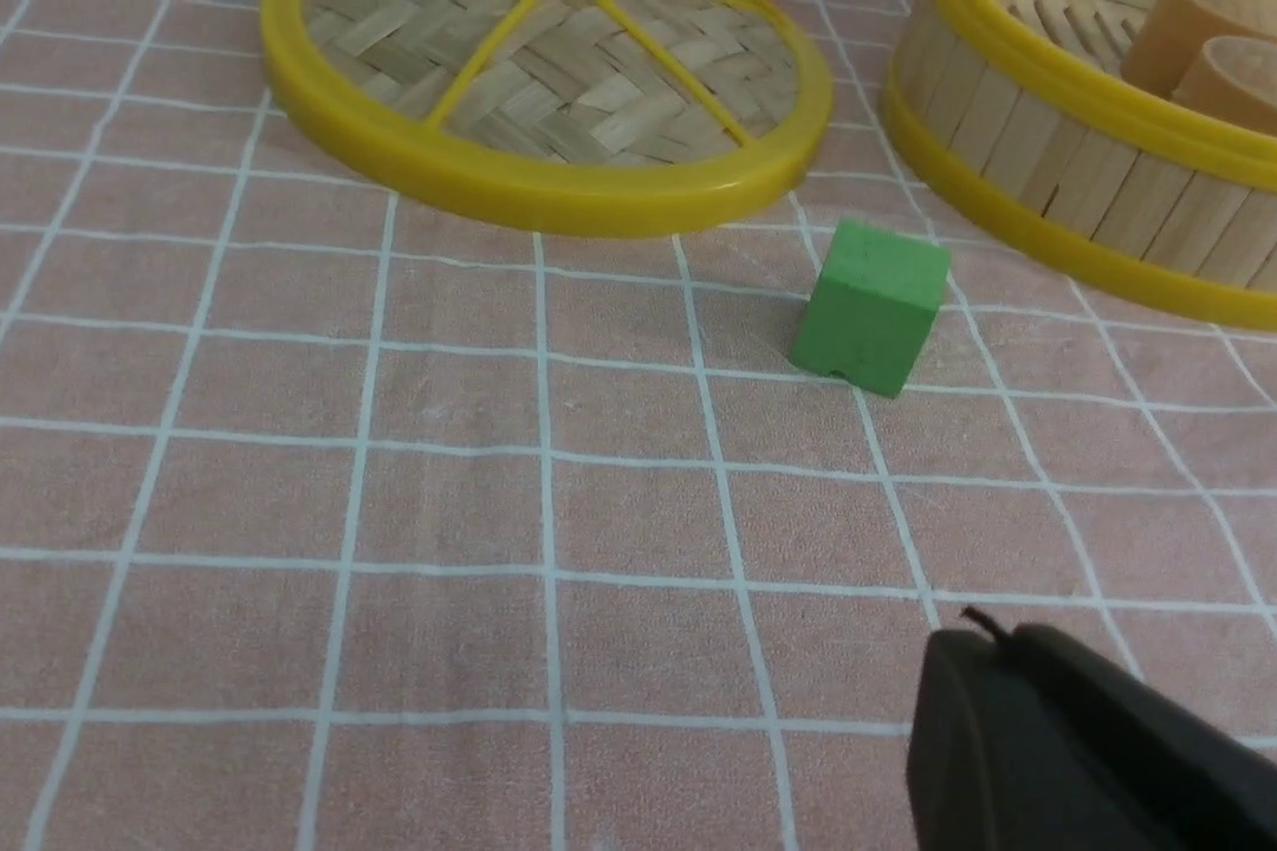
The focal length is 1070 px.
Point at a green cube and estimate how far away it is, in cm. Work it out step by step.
Pixel: (879, 293)
Opposite edges: (848, 381), (897, 234)
Span in pixels = √((897 − 848)² + (381 − 234)²) = 155 px
Actual span ≈ 4.7 cm
Distance = focal length × actual span ÷ span in pixels = 1070 × 4.7 ÷ 155 = 32.4 cm
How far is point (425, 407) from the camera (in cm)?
29.2
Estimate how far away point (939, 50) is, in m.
0.41
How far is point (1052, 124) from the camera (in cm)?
37.1
